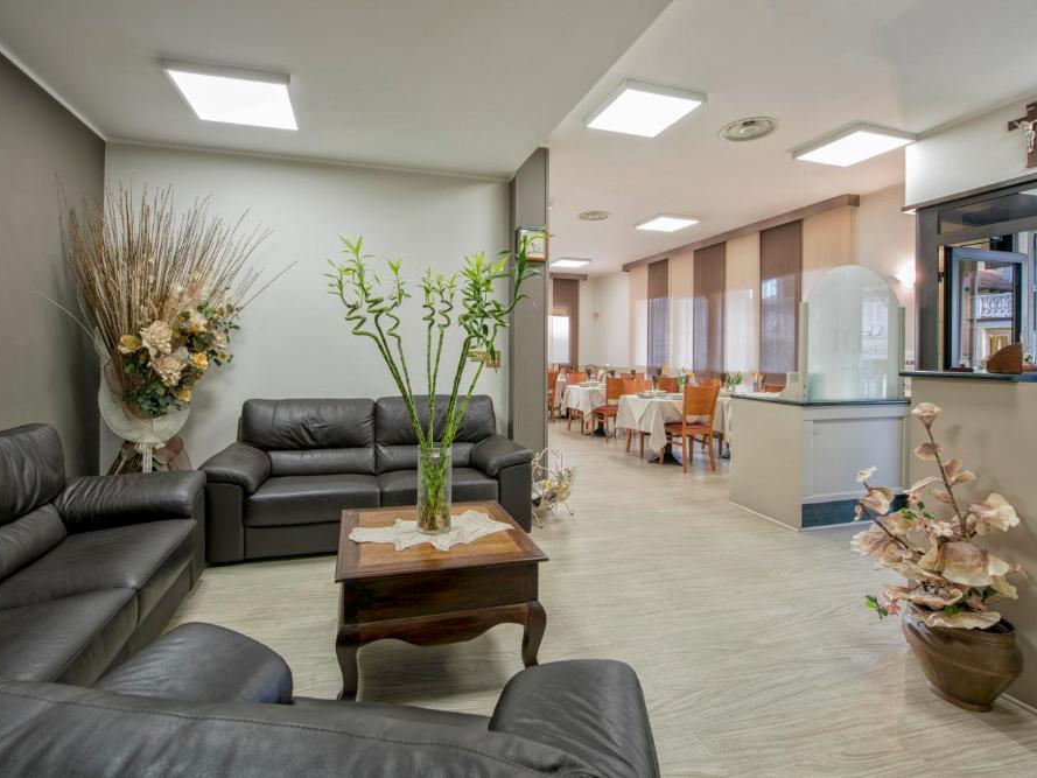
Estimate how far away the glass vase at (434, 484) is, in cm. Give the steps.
Edges: (434, 446), (434, 534)
Actual size: about 36.4 cm
Size in the image = 534 - 446 = 88 px
Focal length: about 500 px
Distance from the camera = focal length * actual size / size in the image = 500 * 36.4 / 88 = 206.8 cm
